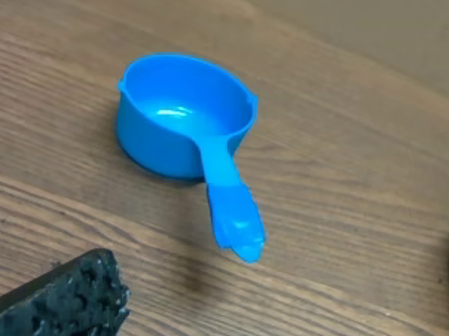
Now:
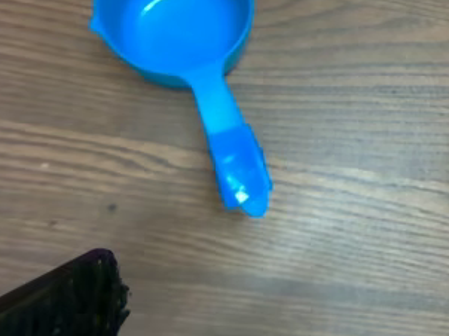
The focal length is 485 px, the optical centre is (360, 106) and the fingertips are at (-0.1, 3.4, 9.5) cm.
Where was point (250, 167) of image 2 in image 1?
[248, 216]
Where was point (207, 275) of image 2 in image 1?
out of view
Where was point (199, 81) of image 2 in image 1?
[206, 144]
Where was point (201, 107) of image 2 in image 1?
[204, 166]
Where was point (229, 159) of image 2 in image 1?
[227, 206]
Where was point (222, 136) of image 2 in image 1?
[222, 189]
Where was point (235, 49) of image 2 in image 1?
[239, 134]
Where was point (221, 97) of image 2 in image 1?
[225, 161]
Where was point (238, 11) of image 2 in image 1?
[243, 113]
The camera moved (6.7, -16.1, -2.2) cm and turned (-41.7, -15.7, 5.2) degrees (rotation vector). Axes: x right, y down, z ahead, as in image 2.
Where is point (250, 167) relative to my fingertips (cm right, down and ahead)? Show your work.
Same point in image 1: (248, 216)
Lens distortion: small
Without the rotation = (248, 216) rotated by (41.7, 15.7, -5.2) degrees = (378, -158)
Parallax in y = -158 - 167 = -325 px
Pixels from centre = -158 - 106 = -264 px
Depth = (focal length * move down - pixels from centre * move ahead) / parallax = (485 * (-16.1) - (-264) * (-2.2)) / (-325) = (-7808.5 - 580.8) / (-325) = -8389.3 / (-325) = 25.8 cm
Right of the camera = (x - centre x) * depth / focal length = (250 - 360) * 25.8 / 485 = -5.9 cm
Down from the camera = (y - centre y) * depth / focal length = (167 - 106) * 25.8 / 485 = 3.2 cm
Offset = (right, down, depth) - fingertips = (-5.9, 3.2, 25.8) - (-0.1, 3.4, 9.5) = (-5.8, -0.2, 16.3) cm
Between the fingers? no
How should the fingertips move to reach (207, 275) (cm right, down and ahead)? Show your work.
Same point in image 1: out of view, so can't triangulate
Depth by eye ≈ 28.5 cm
Right of the camera = (x - centre x) * depth / focal length = (207 - 360) * 28.5 / 485 = -9.0 cm
Down from the camera = (y - centre y) * depth / focal length = (275 - 106) * 28.5 / 485 = 9.9 cm
Offset = (right, down, depth) - fingertips = (-9.0, 9.9, 28.5) - (-0.1, 3.4, 9.5) = (-8.9, 6.5, 19.0) cm
Between the fingers? no
